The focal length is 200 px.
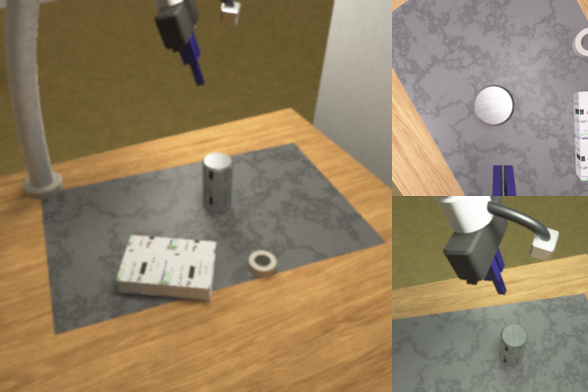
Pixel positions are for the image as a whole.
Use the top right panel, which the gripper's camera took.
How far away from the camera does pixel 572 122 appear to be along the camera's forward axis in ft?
1.335

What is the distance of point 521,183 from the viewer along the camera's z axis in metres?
0.422

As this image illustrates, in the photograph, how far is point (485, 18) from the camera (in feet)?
1.397

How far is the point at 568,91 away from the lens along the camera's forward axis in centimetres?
40.7

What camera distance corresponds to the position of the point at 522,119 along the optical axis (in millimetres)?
420

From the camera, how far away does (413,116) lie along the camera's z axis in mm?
451

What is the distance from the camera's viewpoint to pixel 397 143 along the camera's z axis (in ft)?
1.500

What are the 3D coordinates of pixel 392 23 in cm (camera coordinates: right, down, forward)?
(-21.6, -16.2, 45.2)

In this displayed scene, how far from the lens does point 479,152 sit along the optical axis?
433 mm

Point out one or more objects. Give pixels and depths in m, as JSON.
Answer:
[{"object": "can", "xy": [494, 105], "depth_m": 0.304}]
